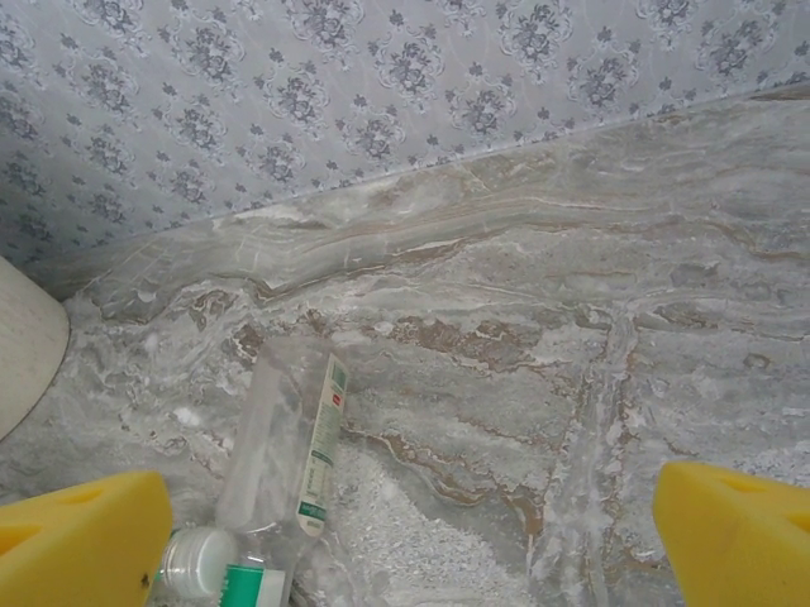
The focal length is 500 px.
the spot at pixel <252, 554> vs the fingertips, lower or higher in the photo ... lower
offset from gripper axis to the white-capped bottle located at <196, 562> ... 5 inches left and 8 inches down
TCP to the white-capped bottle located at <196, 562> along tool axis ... 5 inches
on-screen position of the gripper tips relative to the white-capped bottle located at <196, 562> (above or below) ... above
